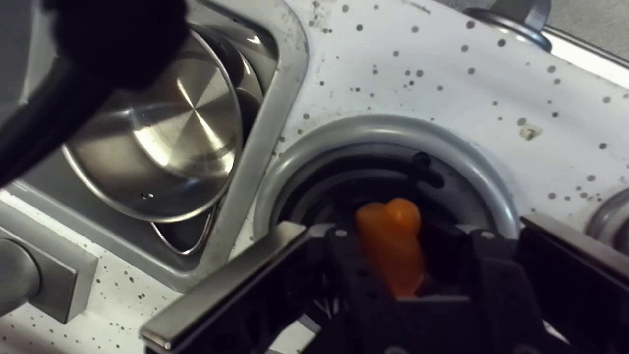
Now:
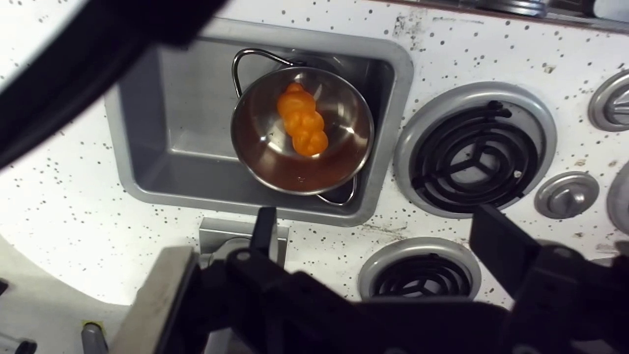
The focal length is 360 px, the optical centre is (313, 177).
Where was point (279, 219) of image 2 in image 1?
[87, 239]
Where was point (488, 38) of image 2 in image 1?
[434, 43]
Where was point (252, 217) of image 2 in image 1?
[54, 222]
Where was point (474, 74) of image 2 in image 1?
[402, 101]
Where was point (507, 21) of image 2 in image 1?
[470, 22]
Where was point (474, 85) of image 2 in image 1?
[399, 118]
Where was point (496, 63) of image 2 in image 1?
[441, 92]
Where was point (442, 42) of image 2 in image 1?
[359, 27]
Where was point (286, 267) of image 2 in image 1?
[81, 321]
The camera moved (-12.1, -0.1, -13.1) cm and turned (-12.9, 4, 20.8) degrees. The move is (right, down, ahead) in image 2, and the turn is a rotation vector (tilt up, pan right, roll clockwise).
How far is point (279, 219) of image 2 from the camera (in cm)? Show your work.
Match in image 1: (87, 239)
Lens distortion: small
With the camera's turn undone = (87, 239) rotated by (12.9, -4, -20.8) degrees = (84, 241)
Parallax in x = 84 − 279 = -195 px
Pixels from centre = 84 − 313 = -229 px
Depth = (focal length × move right − pixels from centre × move ahead) / parallax = (360 × (-12.1) − (-229) × (-13.1)) / (-195) = (-4356 − 2999.9) / (-195) = -7355.9 / (-195) = 37.7 cm
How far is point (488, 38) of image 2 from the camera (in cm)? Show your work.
Match in image 1: (434, 43)
Lens distortion: small
With the camera's turn undone = (434, 43) rotated by (12.9, -4, -20.8) degrees = (344, -90)
Parallax in x = 344 − 488 = -144 px
Pixels from centre = 344 − 313 = 31 px
Depth = (focal length × move right − pixels from centre × move ahead) / parallax = (360 × (-12.1) − 31 × (-13.1)) / (-144) = (-4356 − (-406.1)) / (-144) = -3949.9 / (-144) = 27.4 cm
